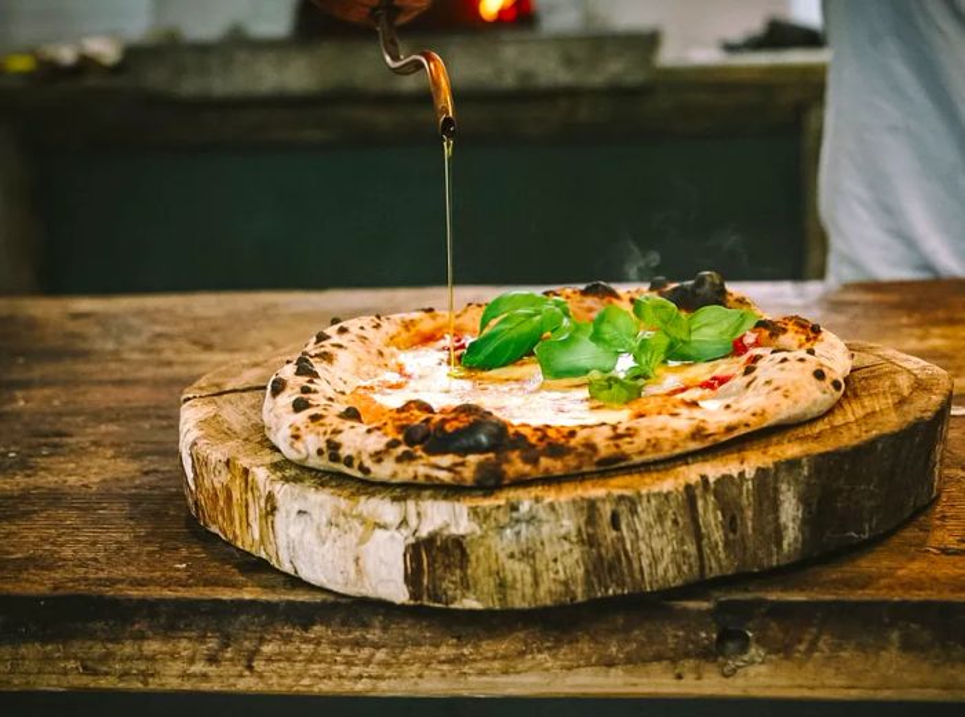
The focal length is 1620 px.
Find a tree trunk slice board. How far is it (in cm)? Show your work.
Position in the image: (572, 514)
Edge pixels: (203, 520), (936, 481)
Apparent size = √((936 − 203)² + (520 − 481)²) = 734 px
True size ≈ 35.0 cm
Depth = focal length × true size ÷ apparent size = 1620 × 35.0 ÷ 734 = 77.2 cm
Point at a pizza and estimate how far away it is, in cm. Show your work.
Position in the image: (549, 384)
Edge pixels: (263, 412), (847, 355)
Apparent size = √((847 − 263)² + (412 − 355)²) = 587 px
True size ≈ 31.8 cm
Depth = focal length × true size ÷ apparent size = 1620 × 31.8 ÷ 587 = 87.8 cm
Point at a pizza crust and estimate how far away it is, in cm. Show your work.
Position in the image: (528, 450)
Edge pixels: (263, 417), (842, 388)
Apparent size = √((842 − 263)² + (417 − 388)²) = 580 px
True size ≈ 28.9 cm
Depth = focal length × true size ÷ apparent size = 1620 × 28.9 ÷ 580 = 80.7 cm
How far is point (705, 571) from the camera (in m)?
0.77
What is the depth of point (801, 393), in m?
0.81
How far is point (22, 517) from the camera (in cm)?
88.8
